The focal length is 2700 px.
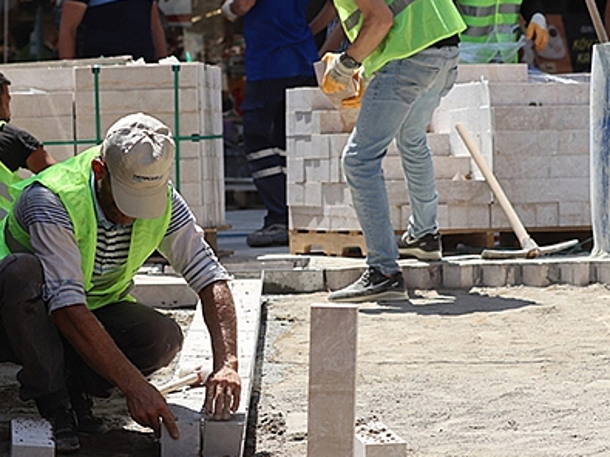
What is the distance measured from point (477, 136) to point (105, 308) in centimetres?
735

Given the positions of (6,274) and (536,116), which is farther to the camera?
(536,116)

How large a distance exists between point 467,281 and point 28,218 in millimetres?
6580

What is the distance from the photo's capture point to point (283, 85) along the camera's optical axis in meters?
17.6

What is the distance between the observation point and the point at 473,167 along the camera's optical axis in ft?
50.9

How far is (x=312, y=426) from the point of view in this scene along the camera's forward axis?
6.30 m

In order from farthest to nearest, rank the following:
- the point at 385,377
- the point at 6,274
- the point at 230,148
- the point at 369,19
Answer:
the point at 230,148, the point at 369,19, the point at 385,377, the point at 6,274

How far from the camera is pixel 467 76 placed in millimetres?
16214

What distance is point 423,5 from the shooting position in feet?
41.2

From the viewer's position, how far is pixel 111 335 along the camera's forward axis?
8.56 meters

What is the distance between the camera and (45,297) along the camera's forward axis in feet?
25.5

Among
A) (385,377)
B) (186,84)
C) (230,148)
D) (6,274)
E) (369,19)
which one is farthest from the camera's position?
(230,148)

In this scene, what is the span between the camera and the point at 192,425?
775 centimetres

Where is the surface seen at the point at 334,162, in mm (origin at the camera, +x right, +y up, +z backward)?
(168, 375, -15452)

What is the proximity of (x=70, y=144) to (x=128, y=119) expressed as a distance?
7.20 meters

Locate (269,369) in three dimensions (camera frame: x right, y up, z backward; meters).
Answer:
(-0.14, -0.55, -10.52)

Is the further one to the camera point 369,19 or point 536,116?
point 536,116

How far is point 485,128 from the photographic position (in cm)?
1560

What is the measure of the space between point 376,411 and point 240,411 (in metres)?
1.20

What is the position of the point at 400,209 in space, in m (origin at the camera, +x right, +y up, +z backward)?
(0.55, 0.11, -15.40)

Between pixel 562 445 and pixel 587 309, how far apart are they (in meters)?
4.66

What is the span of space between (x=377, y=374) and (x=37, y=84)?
5.41 m

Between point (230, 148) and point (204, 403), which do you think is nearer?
point (204, 403)
